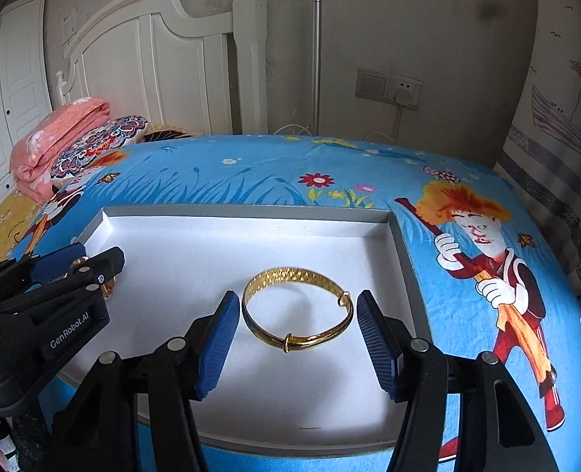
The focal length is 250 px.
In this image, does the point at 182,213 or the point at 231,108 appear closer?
the point at 182,213

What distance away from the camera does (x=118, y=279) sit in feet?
0.586

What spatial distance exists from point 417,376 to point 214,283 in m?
0.154

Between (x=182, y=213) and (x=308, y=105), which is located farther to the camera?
(x=308, y=105)

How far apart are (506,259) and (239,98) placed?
744 millimetres

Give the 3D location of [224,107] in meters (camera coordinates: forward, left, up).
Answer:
(0.699, 0.213, 0.409)

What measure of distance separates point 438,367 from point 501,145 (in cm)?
77.2

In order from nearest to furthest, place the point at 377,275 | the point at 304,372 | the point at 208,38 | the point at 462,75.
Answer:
the point at 304,372, the point at 377,275, the point at 462,75, the point at 208,38

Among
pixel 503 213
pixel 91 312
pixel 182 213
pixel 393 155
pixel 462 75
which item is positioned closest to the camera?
pixel 91 312

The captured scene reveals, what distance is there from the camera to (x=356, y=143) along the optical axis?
37.5 cm

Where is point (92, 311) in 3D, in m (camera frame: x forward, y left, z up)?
(0.084, 0.092, -0.035)

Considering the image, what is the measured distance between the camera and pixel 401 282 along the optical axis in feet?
0.535

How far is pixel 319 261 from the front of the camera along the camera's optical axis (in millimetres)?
193

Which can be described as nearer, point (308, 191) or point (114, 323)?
point (114, 323)

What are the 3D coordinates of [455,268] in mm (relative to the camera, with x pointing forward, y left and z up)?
(189, -150, -30)

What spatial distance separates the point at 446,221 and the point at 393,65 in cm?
50.9

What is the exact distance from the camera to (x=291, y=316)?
0.530ft

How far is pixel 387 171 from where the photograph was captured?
310 millimetres

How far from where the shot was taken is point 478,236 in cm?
21.7

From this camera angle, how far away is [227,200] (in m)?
0.265

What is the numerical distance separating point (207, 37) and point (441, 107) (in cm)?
70.8

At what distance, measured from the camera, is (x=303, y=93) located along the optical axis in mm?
635

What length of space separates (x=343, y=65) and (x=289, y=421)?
2.371ft
